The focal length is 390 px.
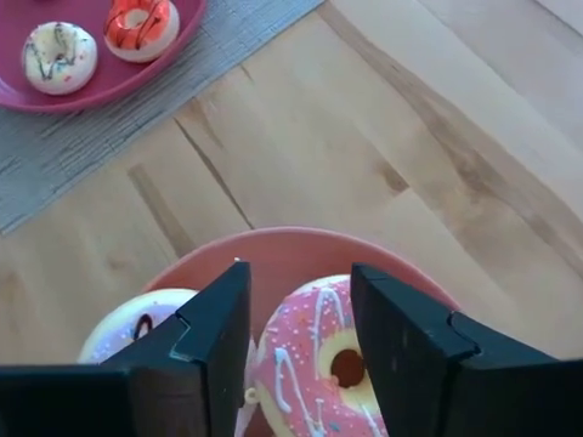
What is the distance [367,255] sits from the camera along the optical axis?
190mm

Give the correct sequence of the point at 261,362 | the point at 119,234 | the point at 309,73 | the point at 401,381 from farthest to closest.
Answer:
1. the point at 309,73
2. the point at 119,234
3. the point at 261,362
4. the point at 401,381

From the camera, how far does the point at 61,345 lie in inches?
8.55

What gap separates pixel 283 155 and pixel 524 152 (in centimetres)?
13.8

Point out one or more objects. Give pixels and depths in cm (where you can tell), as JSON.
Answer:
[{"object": "pink iced donut", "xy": [323, 359], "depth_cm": 16.7}, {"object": "cream donut", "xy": [132, 330]}]

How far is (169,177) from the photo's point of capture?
0.24 metres

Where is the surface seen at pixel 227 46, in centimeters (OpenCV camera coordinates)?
(-4.3, -11.6, 26.3)

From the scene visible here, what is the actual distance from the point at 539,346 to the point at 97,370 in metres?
0.23

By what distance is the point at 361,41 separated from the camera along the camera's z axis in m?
0.26

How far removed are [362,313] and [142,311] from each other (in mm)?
108

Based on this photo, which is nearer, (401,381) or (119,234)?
(401,381)

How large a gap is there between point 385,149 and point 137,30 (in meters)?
0.17

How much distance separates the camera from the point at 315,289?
0.17 m

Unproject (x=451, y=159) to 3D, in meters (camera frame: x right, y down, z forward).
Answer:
(0.092, -0.034, 0.233)

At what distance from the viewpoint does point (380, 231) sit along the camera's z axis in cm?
22.4

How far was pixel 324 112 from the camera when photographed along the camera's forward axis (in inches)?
9.69

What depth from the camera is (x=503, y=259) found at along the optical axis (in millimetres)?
216

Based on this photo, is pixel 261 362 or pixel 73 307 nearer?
pixel 261 362
